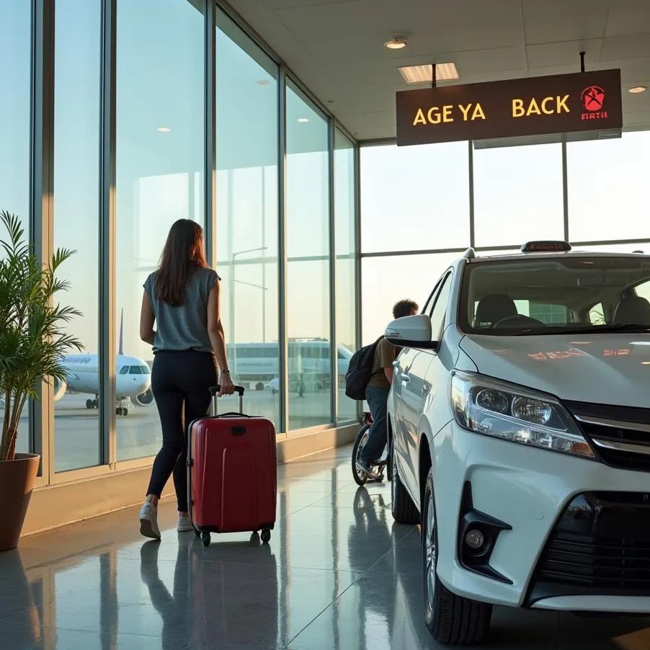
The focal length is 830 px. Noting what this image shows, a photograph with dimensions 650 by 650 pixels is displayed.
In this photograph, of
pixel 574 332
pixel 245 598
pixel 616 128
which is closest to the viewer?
pixel 574 332

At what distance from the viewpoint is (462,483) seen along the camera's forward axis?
2.36 meters

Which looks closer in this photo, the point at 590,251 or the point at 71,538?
the point at 590,251

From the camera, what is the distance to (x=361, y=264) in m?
12.3

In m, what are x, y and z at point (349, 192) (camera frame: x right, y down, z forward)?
(0.35, -1.94, 12.08)

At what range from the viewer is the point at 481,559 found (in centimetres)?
235

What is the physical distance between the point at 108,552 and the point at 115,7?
150 inches

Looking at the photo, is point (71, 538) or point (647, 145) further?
point (647, 145)

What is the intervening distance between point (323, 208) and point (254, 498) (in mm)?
7152

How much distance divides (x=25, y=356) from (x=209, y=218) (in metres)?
3.27

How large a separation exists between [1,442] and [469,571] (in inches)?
113

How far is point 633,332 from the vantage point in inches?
112

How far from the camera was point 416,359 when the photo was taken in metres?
3.69

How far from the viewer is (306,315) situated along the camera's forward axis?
1030 centimetres

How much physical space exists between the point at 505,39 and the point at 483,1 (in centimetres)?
104

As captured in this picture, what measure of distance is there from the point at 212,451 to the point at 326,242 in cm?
711

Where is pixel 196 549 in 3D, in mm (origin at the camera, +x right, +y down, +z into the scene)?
(-666, 1162, 4289)

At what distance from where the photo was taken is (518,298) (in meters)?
3.28

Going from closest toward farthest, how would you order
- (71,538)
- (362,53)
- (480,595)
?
(480,595) < (71,538) < (362,53)

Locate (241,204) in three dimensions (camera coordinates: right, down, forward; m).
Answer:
(-0.82, -1.18, 8.04)

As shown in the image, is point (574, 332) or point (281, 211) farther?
point (281, 211)

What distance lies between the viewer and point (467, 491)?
2.36 meters

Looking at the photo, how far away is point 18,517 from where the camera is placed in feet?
14.1
